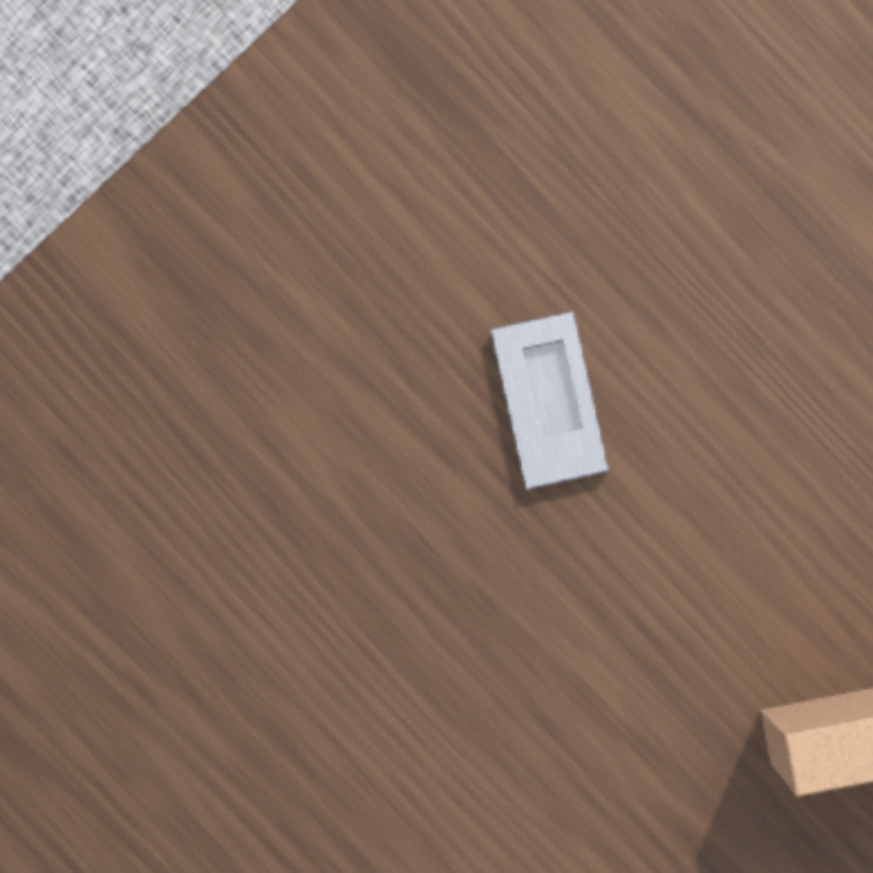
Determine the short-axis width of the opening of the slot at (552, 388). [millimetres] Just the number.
20
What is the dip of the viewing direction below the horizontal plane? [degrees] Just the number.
85
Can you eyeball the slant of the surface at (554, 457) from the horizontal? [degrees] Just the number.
0
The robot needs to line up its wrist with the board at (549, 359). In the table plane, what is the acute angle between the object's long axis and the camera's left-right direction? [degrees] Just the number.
78
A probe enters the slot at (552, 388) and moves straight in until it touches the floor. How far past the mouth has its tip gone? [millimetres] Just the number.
10
